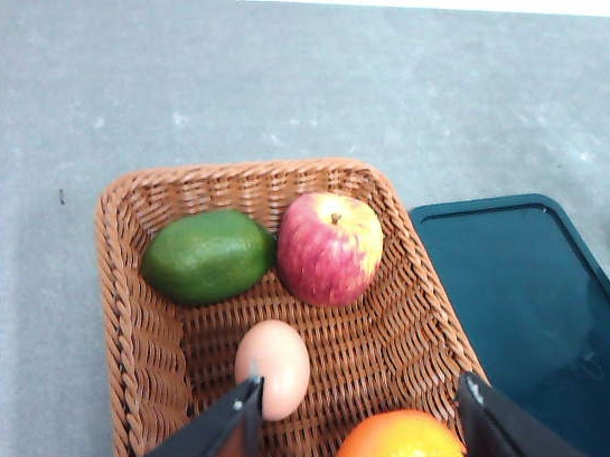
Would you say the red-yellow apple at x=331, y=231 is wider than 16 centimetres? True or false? false
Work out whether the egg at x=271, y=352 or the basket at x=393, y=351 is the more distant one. the basket
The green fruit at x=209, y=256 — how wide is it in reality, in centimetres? around 5.5 centimetres
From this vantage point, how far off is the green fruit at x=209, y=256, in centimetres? around 31.2 centimetres
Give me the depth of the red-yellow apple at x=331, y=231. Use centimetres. around 31.6 centimetres
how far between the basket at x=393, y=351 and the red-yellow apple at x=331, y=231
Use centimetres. around 9.5 centimetres
